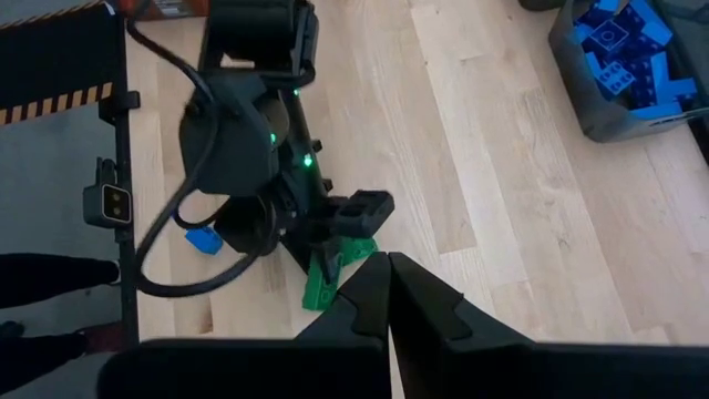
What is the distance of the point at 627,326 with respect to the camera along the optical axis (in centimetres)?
39.9

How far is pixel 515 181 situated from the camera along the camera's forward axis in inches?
17.57

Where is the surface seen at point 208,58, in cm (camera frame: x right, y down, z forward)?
(-10.9, -10.6, 26.3)

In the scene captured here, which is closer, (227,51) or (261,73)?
(261,73)

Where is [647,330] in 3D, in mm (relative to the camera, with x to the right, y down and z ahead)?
(325, 143, 397)

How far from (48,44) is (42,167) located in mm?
573

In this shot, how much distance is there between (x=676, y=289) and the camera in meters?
0.41

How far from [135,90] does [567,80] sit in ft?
1.95

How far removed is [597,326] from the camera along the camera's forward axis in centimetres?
40.0

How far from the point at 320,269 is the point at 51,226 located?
4.950ft

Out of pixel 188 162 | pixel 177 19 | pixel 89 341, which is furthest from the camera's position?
pixel 89 341

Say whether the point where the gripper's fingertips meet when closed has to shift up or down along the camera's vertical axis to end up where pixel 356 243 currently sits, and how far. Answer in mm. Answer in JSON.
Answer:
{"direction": "down", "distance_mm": 29}

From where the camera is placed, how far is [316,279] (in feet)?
1.23

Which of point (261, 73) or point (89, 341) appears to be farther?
point (89, 341)

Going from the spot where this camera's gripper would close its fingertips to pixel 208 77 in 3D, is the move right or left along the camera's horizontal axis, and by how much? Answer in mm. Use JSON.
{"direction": "left", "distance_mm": 101}

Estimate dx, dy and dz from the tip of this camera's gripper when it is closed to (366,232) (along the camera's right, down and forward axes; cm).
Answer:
(-0.3, 0.5, 18.0)

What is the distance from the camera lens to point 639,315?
40.1 centimetres

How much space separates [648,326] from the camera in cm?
39.8

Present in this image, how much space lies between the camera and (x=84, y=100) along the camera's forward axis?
1484 mm

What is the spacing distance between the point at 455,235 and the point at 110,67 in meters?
0.54

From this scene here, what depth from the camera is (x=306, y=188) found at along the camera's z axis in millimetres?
314

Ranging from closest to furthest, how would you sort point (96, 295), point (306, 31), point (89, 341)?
point (306, 31), point (89, 341), point (96, 295)

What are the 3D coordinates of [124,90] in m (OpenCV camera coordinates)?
(-0.329, -0.159, 0.505)

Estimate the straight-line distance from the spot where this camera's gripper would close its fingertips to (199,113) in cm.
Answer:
17.2

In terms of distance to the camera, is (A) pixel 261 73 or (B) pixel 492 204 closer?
(A) pixel 261 73

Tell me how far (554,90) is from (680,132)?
0.16 meters

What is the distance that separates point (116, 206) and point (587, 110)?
1.933 feet
